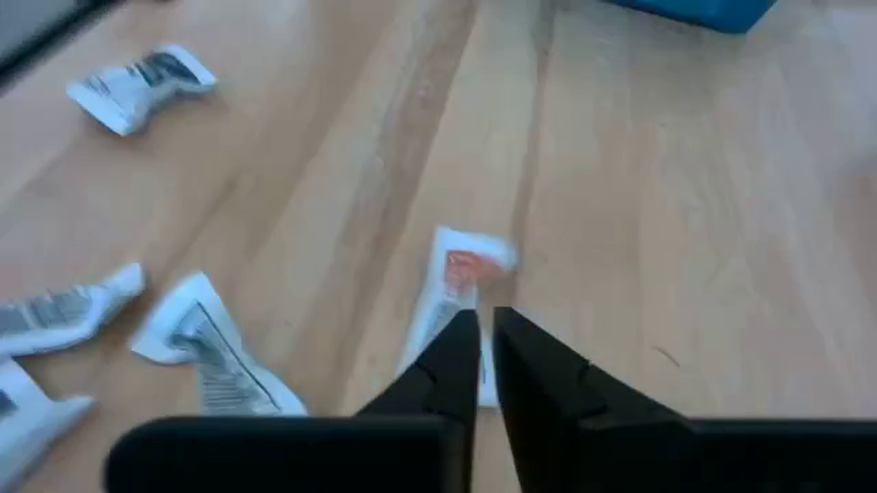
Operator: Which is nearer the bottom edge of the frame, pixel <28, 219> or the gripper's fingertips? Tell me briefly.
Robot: The gripper's fingertips are closer to the bottom edge than pixel <28, 219>.
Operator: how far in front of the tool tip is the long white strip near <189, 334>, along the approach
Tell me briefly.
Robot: 19mm in the pointing direction.
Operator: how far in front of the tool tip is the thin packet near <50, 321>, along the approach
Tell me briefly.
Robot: 19mm in the pointing direction.
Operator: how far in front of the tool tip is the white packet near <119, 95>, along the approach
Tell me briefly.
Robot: 95mm in the pointing direction.
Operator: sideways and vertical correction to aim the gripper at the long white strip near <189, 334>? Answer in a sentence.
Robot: 86mm to the left and 16mm down should do it.
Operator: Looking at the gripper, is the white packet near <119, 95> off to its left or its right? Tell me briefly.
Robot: The white packet near <119, 95>? left.
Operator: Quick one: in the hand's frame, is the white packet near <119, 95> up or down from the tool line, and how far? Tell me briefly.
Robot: Should be 51mm up.
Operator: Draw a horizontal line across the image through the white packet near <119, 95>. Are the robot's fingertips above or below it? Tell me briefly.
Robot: In the image, the robot's fingertips are below the white packet near <119, 95>.
